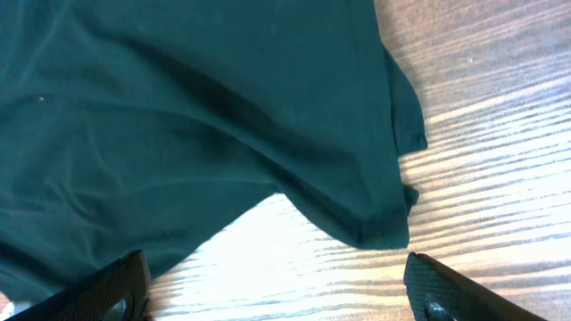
Measure the gap from the fingertips to the cloth at (189, 107). 6.6 in in a straight line.
